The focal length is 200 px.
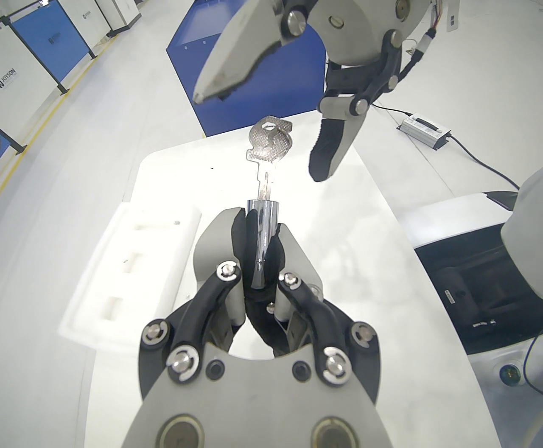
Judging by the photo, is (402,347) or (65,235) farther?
(65,235)

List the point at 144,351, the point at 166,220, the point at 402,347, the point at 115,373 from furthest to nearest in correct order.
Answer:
1. the point at 166,220
2. the point at 115,373
3. the point at 402,347
4. the point at 144,351

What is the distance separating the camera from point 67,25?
3.03m

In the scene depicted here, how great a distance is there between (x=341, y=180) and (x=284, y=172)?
0.13 metres

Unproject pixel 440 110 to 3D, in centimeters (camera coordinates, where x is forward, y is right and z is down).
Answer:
(136.5, 129.8, -84.5)

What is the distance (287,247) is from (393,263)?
12.79 inches

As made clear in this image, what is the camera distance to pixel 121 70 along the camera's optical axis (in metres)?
2.92

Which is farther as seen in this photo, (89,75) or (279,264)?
(89,75)

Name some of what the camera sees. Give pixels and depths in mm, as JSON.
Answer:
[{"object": "tabletop", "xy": [360, 254], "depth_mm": 359}, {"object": "lock", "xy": [264, 212], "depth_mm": 111}, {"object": "white foam tray", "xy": [83, 297], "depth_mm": 376}, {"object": "key", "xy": [269, 144], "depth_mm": 116}]

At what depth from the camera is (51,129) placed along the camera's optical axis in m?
2.41

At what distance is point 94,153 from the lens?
6.125ft

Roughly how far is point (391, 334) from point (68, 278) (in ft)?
5.49

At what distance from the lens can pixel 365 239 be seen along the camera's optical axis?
0.37m

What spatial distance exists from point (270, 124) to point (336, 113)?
1.72 inches

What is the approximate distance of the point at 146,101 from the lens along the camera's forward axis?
2.19 meters

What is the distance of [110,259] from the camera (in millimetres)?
413

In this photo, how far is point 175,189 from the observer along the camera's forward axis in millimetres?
533

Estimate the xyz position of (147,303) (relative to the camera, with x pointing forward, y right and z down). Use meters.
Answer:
(0.353, -0.199, 0.132)
